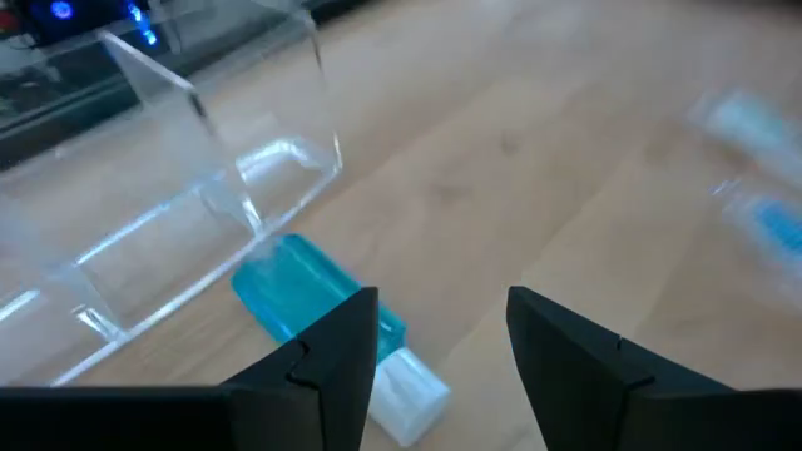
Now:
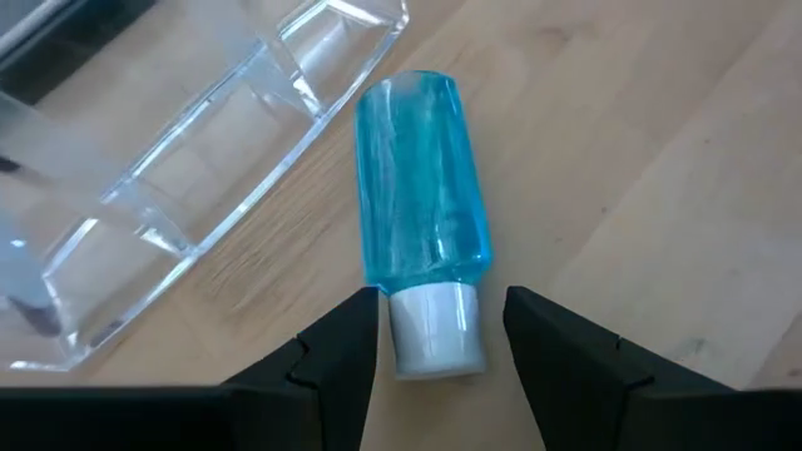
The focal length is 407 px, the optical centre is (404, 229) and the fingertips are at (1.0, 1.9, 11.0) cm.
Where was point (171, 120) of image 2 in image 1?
[120, 223]
